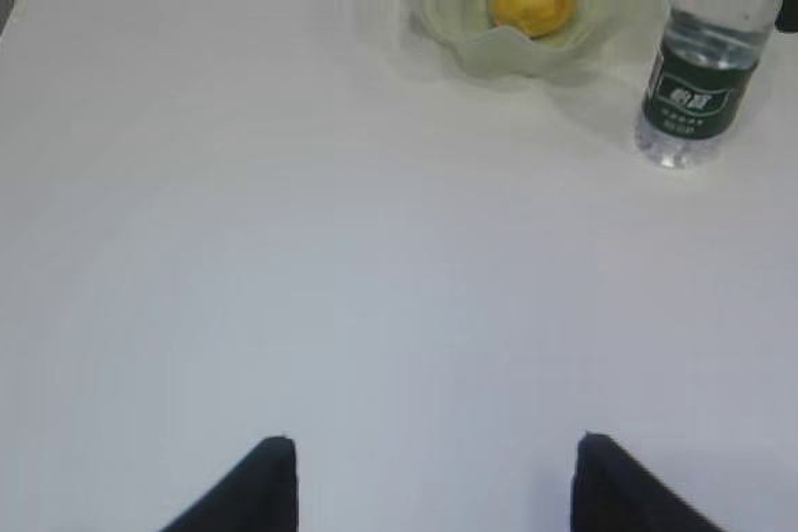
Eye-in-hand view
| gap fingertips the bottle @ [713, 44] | 14.4 inches |
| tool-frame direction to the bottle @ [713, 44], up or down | up |
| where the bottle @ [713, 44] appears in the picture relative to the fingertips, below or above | above |
